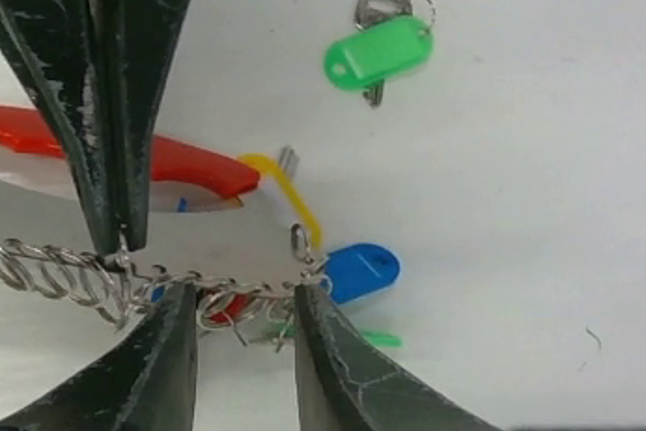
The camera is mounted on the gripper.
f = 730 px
> Take the blue tag at (361, 269) as the reference point: in the frame, is the green tag at (394, 45) up or down from it?
Up
> Does the green tag at (394, 45) measure wider than 0.92 centimetres? Write 1 for yes and 0 for no.
1
